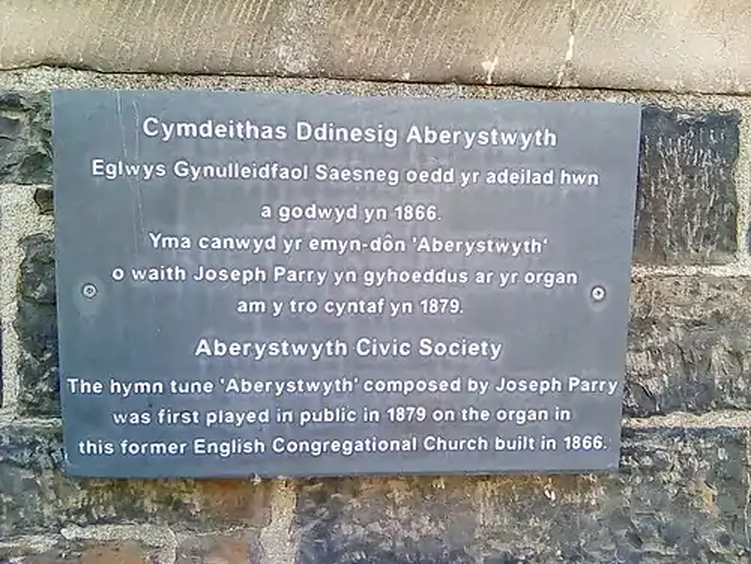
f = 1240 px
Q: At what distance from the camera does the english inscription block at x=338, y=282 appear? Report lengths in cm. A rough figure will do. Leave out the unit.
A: 98
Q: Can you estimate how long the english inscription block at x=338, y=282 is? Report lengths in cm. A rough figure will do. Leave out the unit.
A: 45
